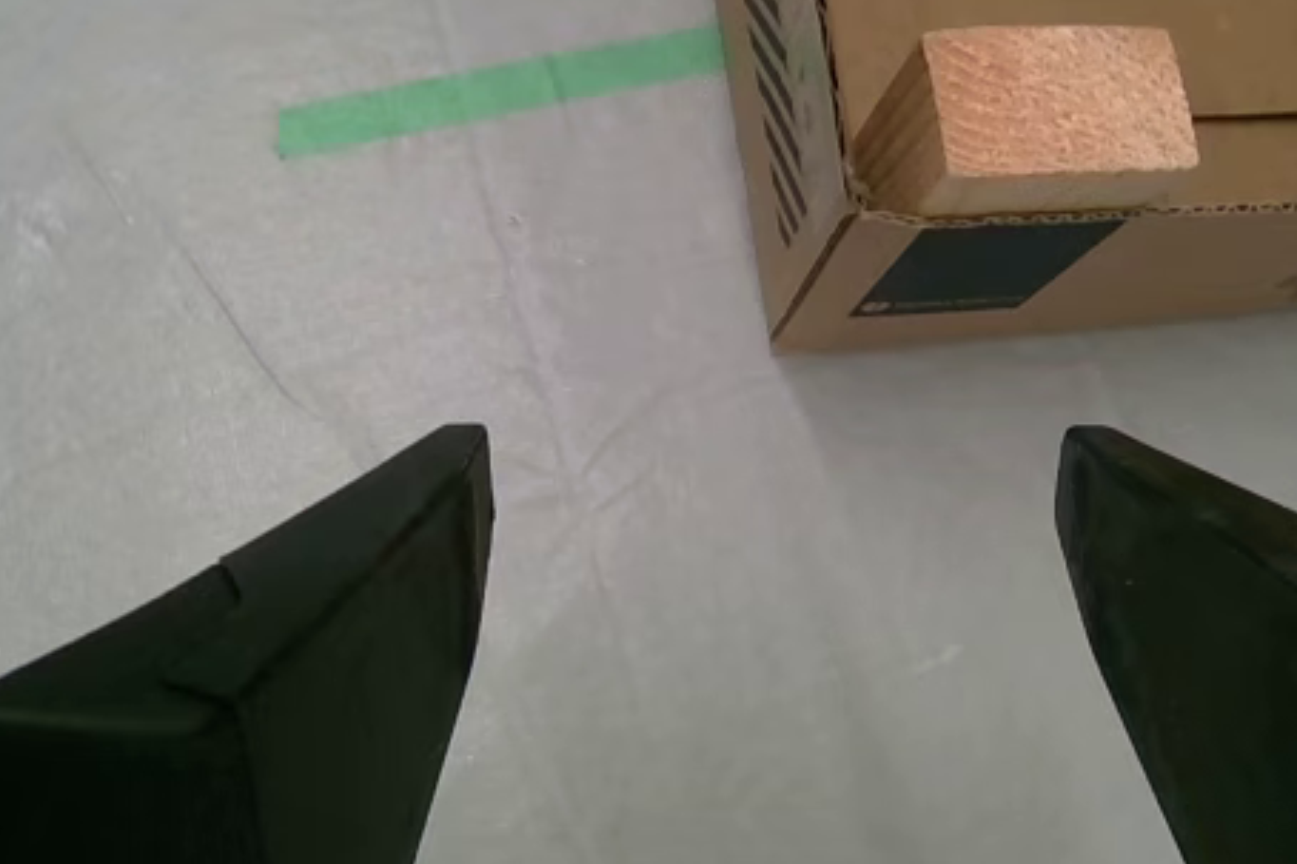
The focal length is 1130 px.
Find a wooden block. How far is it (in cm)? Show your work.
Location: (1001, 121)
Edge pixels: (1021, 25), (1030, 213)
Apparent size = √((1030 - 1021)² + (213 - 25)²) = 188 px
Real size ≈ 4.3 cm
Depth = focal length · real size / apparent size = 1130 · 4.3 / 188 = 25.8 cm
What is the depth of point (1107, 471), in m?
0.095
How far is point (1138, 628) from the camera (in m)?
0.091
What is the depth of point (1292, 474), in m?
0.361
